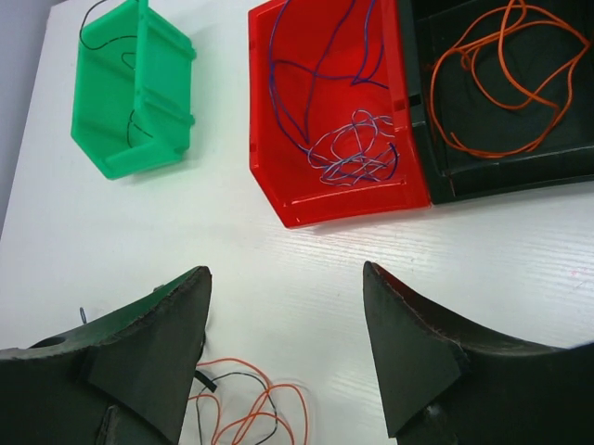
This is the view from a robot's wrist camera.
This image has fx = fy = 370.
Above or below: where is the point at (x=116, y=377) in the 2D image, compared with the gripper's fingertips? below
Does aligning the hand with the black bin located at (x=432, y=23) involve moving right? yes
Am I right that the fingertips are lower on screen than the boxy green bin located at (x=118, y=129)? yes
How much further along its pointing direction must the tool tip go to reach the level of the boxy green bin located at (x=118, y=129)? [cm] 30.2 cm
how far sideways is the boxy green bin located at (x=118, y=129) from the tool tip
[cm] left by 21.8 cm
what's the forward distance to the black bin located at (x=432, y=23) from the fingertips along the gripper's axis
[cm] 23.6 cm
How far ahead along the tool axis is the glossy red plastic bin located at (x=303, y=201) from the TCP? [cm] 11.6 cm
